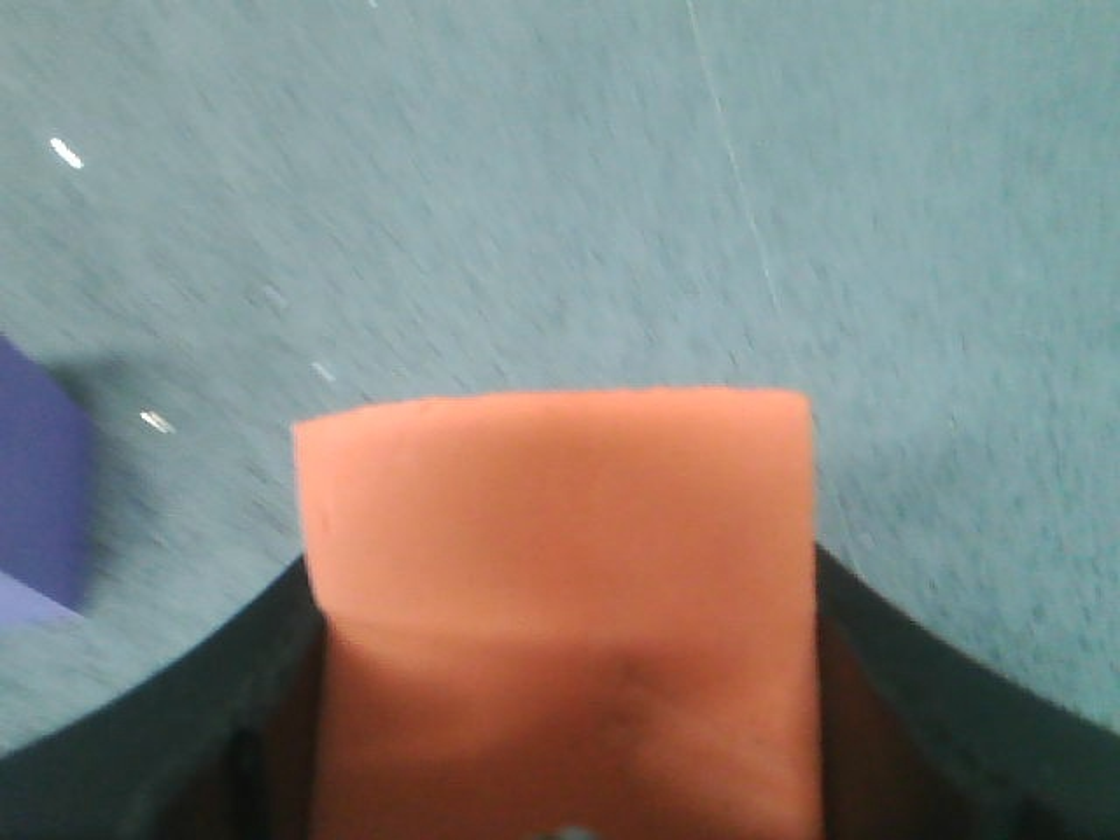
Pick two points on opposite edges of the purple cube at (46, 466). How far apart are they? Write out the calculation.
Actual size: about 6.5 cm
Edges: (46, 373), (46, 618)
Apparent size = 618 - 373 = 245 px
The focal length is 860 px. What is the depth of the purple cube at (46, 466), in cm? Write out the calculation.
Depth = focal length * actual size / apparent size = 860 * 6.5 / 245 = 22.8 cm
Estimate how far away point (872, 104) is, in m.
0.349
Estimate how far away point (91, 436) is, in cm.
26.1
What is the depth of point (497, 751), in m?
0.085
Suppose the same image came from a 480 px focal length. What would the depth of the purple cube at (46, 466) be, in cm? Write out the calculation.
Depth = focal length * actual size / apparent size = 480 * 6.5 / 245 = 12.7 cm
